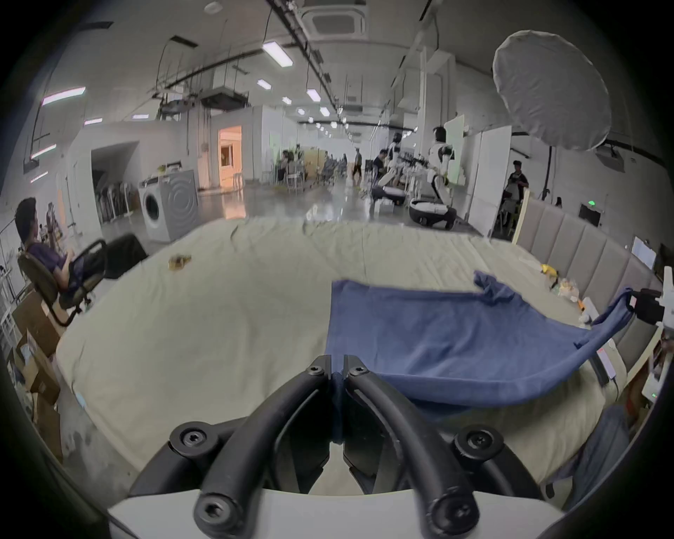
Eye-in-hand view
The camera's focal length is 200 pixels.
1. What's the camera depth reading for point (x=259, y=279)? Answer in a sentence.
Point (x=259, y=279) is at a depth of 51.8 centimeters.
2. Going by depth from the camera, is point (x=454, y=276) the nearer one relative to point (x=309, y=307)? True or false?
false
3. How far back from the lens is point (x=433, y=359)? Answer in a sentence.
Looking through the camera, point (x=433, y=359) is about 31.7 centimeters away.
